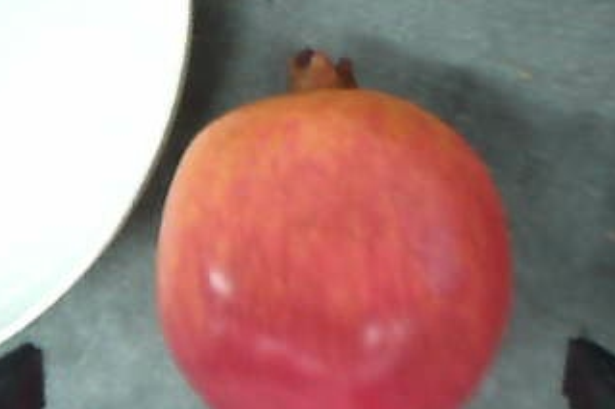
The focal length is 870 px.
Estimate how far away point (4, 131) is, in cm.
25.7
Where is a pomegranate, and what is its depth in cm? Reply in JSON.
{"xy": [335, 271], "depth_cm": 15.4}
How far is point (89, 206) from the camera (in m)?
0.238
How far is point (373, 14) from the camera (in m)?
0.235
